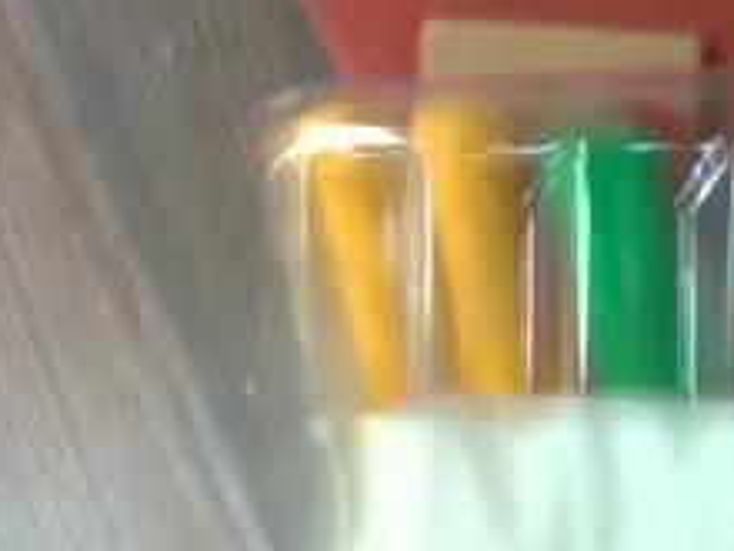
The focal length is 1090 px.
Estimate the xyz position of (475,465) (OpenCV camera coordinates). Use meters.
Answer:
(0.013, 0.023, 0.128)

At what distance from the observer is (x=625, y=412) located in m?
0.122

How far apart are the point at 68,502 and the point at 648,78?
12.5 cm

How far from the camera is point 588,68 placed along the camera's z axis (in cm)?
13.0

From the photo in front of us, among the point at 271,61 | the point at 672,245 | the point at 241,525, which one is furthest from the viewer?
the point at 241,525

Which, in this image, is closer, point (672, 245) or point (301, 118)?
point (672, 245)

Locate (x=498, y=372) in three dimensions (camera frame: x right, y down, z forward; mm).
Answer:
(16, 11, 126)

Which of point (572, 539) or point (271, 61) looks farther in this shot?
point (271, 61)

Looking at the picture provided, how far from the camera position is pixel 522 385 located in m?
0.125

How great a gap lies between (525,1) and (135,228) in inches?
2.88

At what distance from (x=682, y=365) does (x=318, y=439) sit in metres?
0.074

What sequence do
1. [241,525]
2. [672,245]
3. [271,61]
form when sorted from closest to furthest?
1. [672,245]
2. [271,61]
3. [241,525]

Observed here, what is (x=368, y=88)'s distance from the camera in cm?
14.0

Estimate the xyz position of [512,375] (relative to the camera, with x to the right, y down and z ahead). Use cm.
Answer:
(1.7, 1.2, 12.6)

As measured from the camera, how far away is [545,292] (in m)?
0.124

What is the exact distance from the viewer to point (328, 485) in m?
0.180

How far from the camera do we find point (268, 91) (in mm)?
164

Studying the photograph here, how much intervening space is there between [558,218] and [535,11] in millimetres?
29

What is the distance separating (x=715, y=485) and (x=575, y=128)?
0.147ft

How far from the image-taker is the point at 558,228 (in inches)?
4.82

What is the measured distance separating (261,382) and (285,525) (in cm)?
2.6

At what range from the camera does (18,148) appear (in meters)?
0.177

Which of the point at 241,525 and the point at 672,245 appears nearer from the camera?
the point at 672,245
